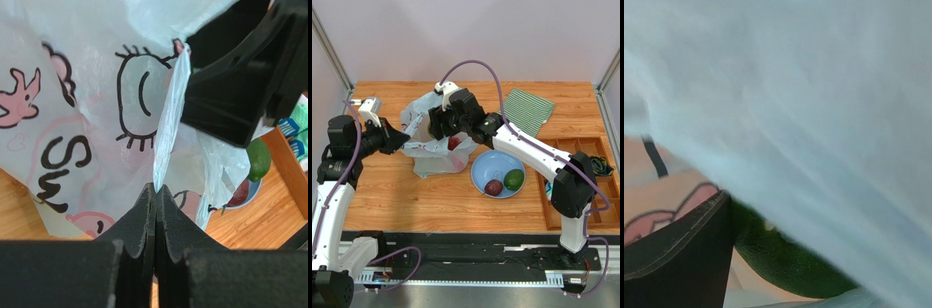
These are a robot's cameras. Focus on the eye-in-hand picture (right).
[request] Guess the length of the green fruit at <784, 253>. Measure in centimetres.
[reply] The maximum extent of the green fruit at <784, 253> is roughly 4.3 cm.
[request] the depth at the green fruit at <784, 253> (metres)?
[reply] The camera sees the green fruit at <784, 253> at a depth of 0.124 m.
